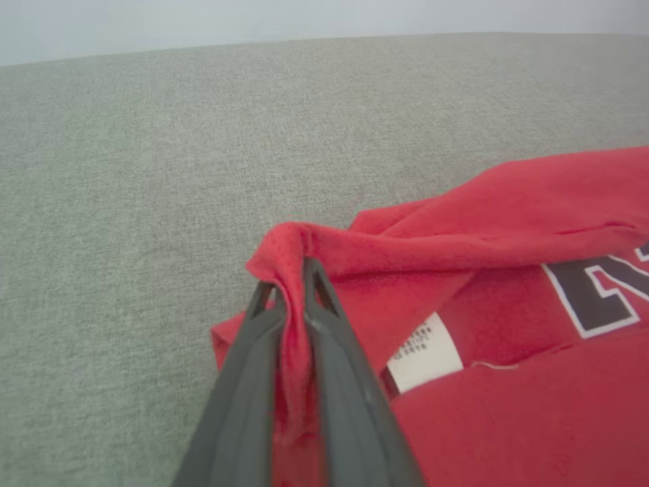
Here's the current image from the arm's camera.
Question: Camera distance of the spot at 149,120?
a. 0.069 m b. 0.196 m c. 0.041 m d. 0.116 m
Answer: b. 0.196 m

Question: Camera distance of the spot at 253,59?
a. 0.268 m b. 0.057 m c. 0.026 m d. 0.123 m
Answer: a. 0.268 m

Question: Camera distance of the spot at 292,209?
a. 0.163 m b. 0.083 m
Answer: a. 0.163 m

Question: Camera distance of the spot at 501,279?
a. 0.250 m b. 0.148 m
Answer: b. 0.148 m

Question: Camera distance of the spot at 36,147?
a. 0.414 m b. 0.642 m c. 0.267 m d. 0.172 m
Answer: d. 0.172 m

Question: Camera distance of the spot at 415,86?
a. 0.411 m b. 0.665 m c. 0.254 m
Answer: c. 0.254 m

